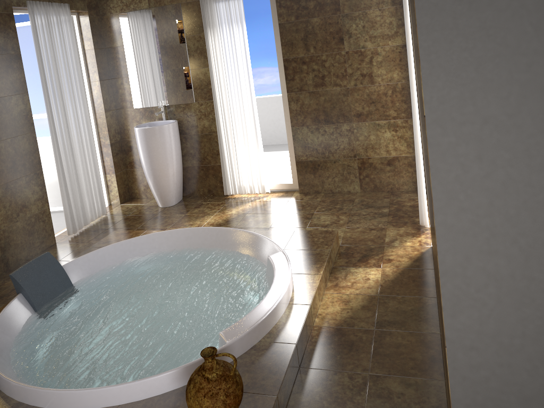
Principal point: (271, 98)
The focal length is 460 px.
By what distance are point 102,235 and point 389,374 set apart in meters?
3.10

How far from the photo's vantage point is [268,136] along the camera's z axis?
7.59 metres

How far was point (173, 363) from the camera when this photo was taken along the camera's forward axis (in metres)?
2.26

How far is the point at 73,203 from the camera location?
4.47 meters

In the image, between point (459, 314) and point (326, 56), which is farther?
point (326, 56)

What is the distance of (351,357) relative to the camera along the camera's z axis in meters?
2.26

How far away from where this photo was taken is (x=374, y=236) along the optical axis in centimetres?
357

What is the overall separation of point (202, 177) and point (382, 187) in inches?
76.8

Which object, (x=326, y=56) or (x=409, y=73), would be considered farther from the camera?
(x=326, y=56)

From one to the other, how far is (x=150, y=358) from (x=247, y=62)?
2.97 m

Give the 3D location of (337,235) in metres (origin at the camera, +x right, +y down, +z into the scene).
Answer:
(0.49, 1.03, 3.45)

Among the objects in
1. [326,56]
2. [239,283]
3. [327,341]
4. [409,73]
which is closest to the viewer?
[327,341]

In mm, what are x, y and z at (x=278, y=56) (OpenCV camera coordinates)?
(69, -435, 4777)

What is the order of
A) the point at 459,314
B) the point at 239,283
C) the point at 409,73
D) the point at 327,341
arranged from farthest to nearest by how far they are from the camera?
the point at 409,73
the point at 239,283
the point at 327,341
the point at 459,314

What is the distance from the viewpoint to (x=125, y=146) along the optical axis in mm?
5360

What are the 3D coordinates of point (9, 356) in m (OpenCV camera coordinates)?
(-1.41, 1.39, 2.47)

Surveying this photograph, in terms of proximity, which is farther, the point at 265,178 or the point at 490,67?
the point at 265,178

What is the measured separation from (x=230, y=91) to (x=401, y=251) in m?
2.38

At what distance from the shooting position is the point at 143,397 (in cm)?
198

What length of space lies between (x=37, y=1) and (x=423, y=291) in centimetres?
402

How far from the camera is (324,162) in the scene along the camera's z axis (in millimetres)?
4690

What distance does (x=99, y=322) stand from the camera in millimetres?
2703

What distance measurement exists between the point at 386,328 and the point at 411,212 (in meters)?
1.63
